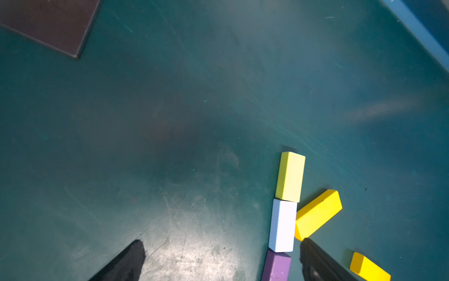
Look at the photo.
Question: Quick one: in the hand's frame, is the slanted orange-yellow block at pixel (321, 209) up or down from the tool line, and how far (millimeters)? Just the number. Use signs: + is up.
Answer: -85

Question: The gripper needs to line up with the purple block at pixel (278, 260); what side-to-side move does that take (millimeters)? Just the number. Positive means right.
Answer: 70

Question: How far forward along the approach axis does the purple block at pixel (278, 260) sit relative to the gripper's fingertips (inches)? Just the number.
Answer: 2.1

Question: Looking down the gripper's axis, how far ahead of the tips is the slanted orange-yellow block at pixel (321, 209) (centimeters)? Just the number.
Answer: 10.3

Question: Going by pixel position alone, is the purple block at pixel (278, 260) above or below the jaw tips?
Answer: below

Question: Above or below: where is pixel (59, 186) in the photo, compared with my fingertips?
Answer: above

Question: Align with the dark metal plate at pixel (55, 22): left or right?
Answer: left

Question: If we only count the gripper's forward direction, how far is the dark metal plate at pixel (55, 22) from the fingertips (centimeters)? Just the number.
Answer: 10.6

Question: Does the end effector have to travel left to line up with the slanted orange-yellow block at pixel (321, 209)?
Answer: no

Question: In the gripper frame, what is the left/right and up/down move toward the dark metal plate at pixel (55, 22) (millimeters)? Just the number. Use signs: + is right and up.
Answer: (-144, 118)

